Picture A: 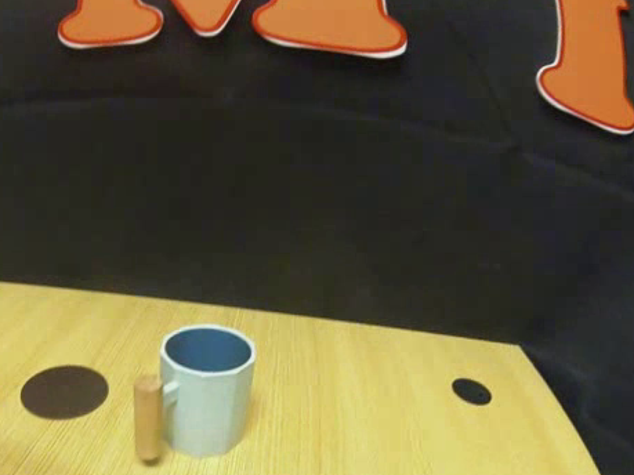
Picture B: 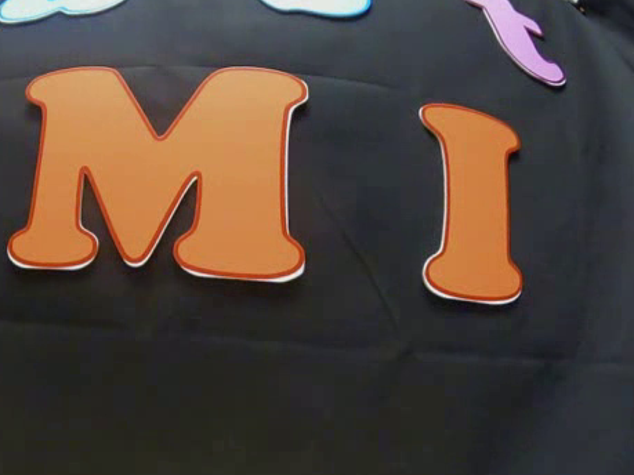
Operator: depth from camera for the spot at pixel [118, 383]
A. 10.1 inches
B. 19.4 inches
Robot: B
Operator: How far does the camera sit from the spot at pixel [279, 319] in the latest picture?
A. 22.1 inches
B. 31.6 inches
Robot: A
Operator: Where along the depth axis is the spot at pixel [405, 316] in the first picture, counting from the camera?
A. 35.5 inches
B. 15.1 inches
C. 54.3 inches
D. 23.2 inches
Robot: D
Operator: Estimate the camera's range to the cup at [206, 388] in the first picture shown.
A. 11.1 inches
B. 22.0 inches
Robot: A
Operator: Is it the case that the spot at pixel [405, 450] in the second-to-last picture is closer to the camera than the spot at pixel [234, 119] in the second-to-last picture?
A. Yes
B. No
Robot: A
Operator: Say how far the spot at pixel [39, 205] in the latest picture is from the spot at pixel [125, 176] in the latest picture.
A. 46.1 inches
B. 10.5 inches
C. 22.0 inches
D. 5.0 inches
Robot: D
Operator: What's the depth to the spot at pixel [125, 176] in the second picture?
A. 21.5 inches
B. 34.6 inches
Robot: A
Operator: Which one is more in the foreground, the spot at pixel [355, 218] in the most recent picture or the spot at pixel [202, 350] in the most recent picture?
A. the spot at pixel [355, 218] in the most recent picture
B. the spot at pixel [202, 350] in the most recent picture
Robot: B
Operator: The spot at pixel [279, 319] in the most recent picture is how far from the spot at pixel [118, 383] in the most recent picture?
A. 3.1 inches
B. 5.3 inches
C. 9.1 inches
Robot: C
